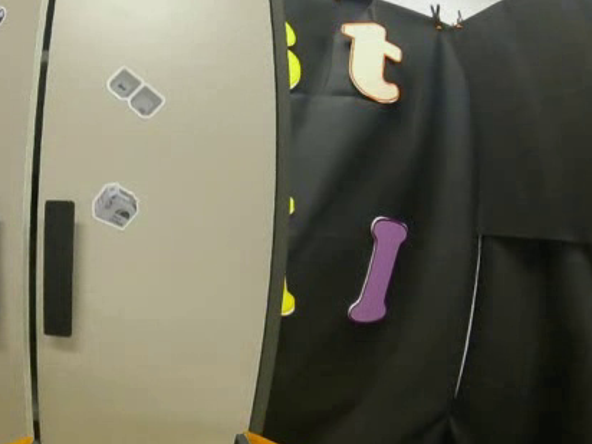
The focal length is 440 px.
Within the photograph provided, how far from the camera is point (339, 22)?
1.080 m

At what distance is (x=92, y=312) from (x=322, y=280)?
2.226 ft

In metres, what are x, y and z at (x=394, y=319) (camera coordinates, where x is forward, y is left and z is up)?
(1.050, -0.262, -0.256)

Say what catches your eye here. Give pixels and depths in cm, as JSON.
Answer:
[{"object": "cabinet", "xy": [82, 219], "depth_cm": 37.3}]

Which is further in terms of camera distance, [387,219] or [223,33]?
[387,219]

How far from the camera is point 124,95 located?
390 mm

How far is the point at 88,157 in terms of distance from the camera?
37.6 cm

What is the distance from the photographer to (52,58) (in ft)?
1.201

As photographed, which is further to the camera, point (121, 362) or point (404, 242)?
point (404, 242)

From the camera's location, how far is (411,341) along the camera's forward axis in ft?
3.476

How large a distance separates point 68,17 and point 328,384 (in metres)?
0.980

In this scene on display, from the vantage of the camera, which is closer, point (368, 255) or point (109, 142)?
point (109, 142)

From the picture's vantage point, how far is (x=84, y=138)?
0.375 meters

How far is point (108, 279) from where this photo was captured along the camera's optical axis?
0.380 metres

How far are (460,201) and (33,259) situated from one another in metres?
1.054

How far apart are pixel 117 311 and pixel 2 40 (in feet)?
1.220

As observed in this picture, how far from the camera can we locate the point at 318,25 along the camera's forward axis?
1061mm

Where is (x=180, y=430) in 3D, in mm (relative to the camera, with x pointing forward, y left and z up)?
(403, 111, -251)
